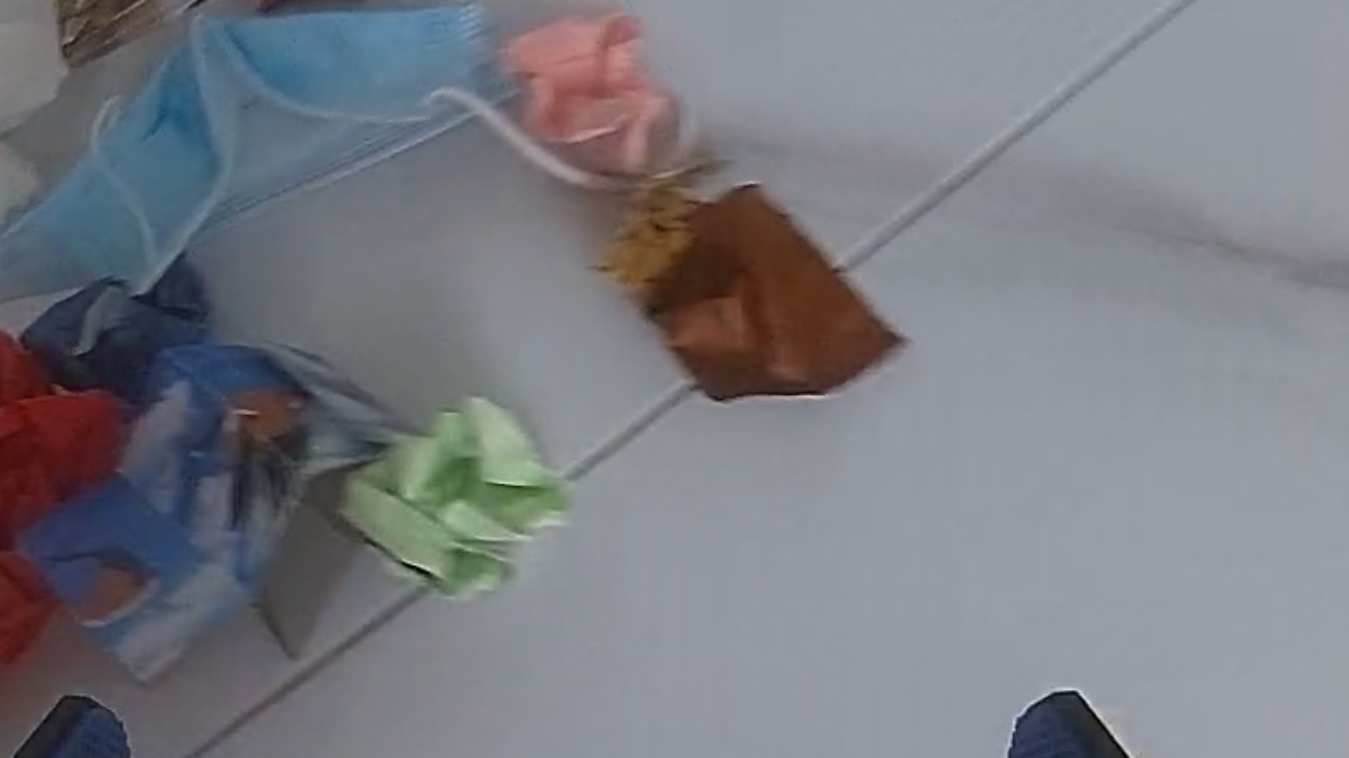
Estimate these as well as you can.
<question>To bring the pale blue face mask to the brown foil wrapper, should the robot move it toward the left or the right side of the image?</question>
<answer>right</answer>
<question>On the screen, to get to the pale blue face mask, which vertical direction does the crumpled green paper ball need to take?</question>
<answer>up</answer>
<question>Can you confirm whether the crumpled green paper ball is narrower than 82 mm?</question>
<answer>yes</answer>
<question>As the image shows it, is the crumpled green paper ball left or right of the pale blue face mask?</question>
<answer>right</answer>
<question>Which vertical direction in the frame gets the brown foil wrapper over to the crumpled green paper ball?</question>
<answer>down</answer>
